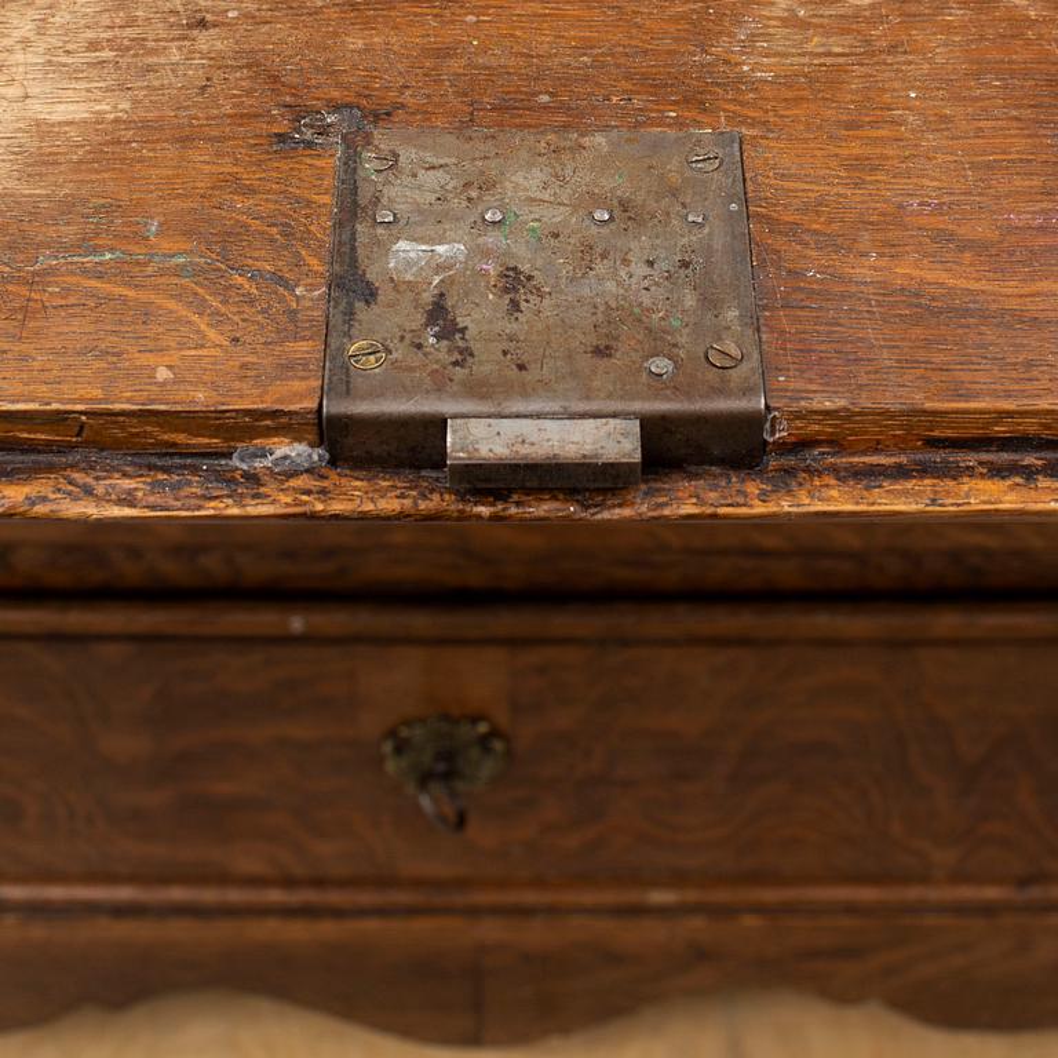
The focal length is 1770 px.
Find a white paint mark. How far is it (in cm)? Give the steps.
Pixel: (426, 261)
Endpoints: (390, 262), (466, 258)
Apparent size = sqrt((466 - 390)**2 + (262 - 258)**2) = 76 px
Physical size ~ 1.4 cm
Depth = focal length * physical size / apparent size = 1770 * 1.4 / 76 = 32.6 cm
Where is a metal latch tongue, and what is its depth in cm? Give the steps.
Pixel: (543, 453)
Endpoints: (448, 453), (641, 453)
Apparent size = 641 - 448 = 193 px
Physical size ~ 3.5 cm
Depth = focal length * physical size / apparent size = 1770 * 3.5 / 193 = 32.1 cm
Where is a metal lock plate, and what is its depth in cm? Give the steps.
Pixel: (543, 307)
Endpoints: (332, 299), (754, 316)
Apparent size = sqrt((754 - 332)**2 + (316 - 299)**2) = 422 px
Physical size ~ 8.0 cm
Depth = focal length * physical size / apparent size = 1770 * 8.0 / 422 = 33.6 cm
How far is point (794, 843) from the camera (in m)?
0.421
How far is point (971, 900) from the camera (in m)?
0.434
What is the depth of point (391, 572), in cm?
36.1
